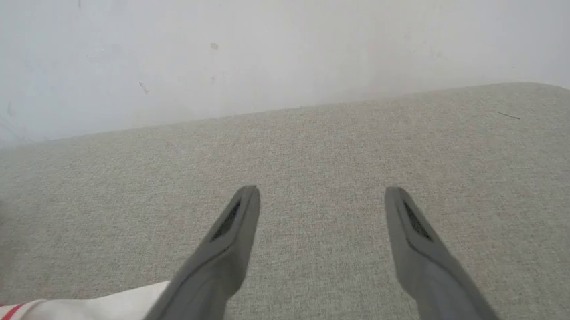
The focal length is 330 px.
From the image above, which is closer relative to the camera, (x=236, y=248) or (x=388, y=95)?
(x=236, y=248)

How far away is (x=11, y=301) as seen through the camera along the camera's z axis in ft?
0.713

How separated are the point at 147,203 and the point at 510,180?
10.98 inches

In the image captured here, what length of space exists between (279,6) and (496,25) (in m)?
0.294

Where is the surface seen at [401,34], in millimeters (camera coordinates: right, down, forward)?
(157, -172, 431)

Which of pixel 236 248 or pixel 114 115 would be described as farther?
pixel 114 115

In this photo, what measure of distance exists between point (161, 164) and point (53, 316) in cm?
16.4

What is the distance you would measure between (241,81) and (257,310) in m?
0.370

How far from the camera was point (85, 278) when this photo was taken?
0.222 metres

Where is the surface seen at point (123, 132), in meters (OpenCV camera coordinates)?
(-0.183, -0.031, 0.394)

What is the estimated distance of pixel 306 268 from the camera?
0.199m

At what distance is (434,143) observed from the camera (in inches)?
10.91

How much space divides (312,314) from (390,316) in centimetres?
4.1

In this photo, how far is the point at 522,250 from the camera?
182 mm

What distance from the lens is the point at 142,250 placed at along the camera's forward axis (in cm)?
23.2

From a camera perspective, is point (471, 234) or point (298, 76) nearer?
point (471, 234)

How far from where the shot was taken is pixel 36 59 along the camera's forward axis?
1.608 feet

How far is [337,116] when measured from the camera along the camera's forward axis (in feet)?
1.131

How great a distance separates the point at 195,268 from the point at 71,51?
516 millimetres

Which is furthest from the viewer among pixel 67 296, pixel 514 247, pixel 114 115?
pixel 114 115

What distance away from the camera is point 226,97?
0.511 meters

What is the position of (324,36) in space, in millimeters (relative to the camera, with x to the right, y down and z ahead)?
(52, -168, 440)

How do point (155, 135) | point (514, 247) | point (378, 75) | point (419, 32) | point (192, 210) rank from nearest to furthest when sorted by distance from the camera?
point (514, 247), point (192, 210), point (155, 135), point (419, 32), point (378, 75)
